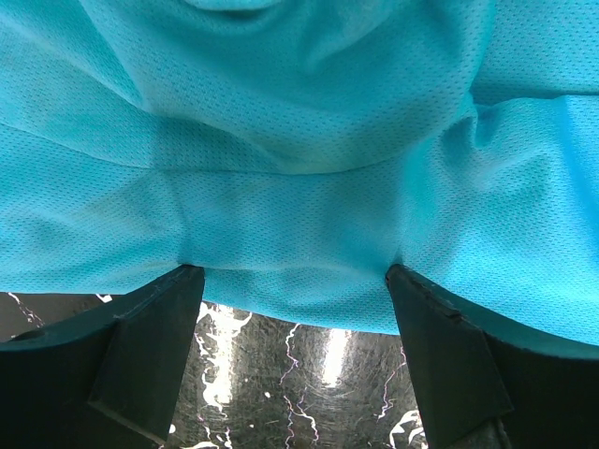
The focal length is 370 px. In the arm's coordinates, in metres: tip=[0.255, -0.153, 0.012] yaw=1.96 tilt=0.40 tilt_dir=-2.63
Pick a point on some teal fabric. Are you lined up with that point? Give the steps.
Teal fabric: pixel (292, 147)
Going straight down, the gripper lands at: (296, 275)
Gap right in the image ~ -0.001 m
Gap up in the image ~ 0.056 m
Image right, in the arm's axes = (cos(yaw), sin(yaw)) = (cos(1.96), sin(1.96)) = (-0.379, 0.925)
Image up, in the arm's axes = (-sin(yaw), cos(yaw)) = (-0.925, -0.379)
Move = gap right * image right + gap up * image up = -0.001 * (-0.379, 0.925) + 0.056 * (-0.925, -0.379) = (-0.051, -0.022) m
Goal = tip + move = (0.255, -0.153) + (-0.051, -0.022) = (0.204, -0.175) m
Length of the move = sqrt((-0.051)**2 + (-0.022)**2) = 0.056 m
Lined up (within 0.02 m)? 0.056 >= 0.02, so no
